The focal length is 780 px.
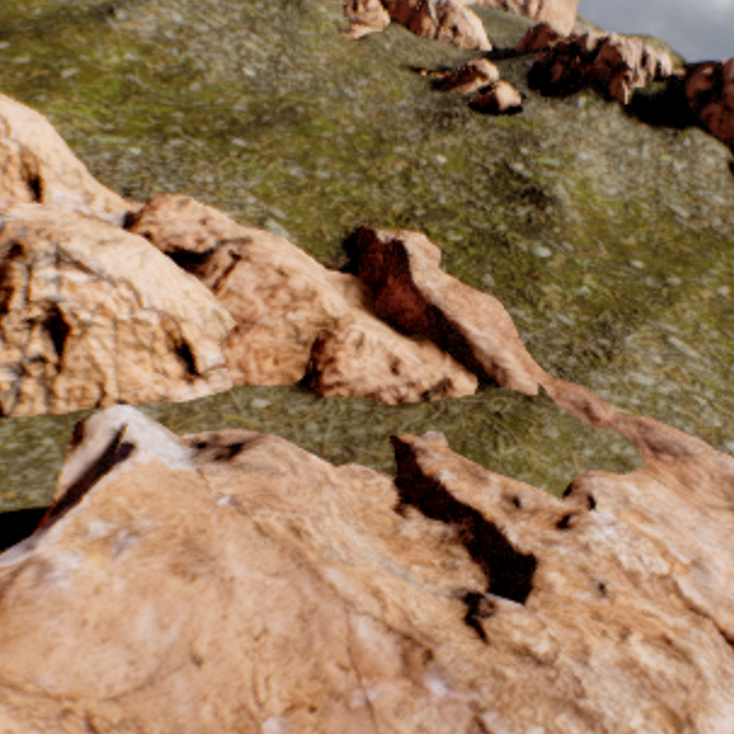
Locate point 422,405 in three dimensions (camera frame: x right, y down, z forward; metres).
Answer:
(2.70, 1.74, 35.00)

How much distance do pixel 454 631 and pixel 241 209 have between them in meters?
36.5

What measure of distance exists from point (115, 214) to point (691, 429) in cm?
3217

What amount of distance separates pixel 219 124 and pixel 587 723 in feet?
174

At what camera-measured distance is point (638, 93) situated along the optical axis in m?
67.4

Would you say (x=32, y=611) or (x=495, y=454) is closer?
(x=32, y=611)

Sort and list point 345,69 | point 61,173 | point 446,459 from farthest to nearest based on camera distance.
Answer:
point 345,69 > point 61,173 > point 446,459

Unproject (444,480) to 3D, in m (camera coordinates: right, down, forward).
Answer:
(2.90, 4.06, 27.58)

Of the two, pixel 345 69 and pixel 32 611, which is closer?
pixel 32 611

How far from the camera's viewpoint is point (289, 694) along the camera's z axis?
676 inches

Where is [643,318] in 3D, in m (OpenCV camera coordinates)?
(16.09, -2.84, 42.97)

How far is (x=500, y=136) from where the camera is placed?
62748 mm

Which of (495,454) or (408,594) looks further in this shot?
(495,454)

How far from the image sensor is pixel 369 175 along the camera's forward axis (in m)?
56.4

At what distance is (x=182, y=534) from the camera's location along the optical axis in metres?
19.7

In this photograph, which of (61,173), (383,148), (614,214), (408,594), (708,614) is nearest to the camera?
(408,594)

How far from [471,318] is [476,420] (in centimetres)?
697

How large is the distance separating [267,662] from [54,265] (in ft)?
70.5

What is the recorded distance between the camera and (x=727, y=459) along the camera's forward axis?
1275 inches

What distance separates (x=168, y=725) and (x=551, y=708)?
777cm

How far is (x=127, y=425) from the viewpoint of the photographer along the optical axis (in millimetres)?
23984

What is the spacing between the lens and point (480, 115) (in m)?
65.4

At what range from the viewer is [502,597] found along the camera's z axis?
21.9m
